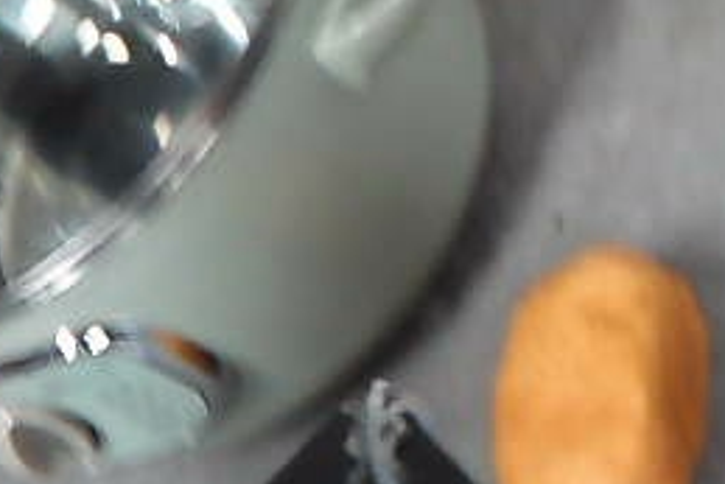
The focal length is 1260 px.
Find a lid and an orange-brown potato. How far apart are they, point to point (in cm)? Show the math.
Lid: at (34, 34), depth ≈ 50.8 cm
Orange-brown potato: at (600, 426), depth ≈ 34.7 cm
Offset in the image plane ≈ 23.7 cm
Depth offset = 50.8 - 34.7 = 16.1 cm
Straight-line distance = √(offset in the image plane² + depth offset²) = √(23.7² + 16.1²) = 28.7 cm
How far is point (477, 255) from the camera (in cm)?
45.5
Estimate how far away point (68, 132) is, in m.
0.521
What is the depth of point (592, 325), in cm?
36.0
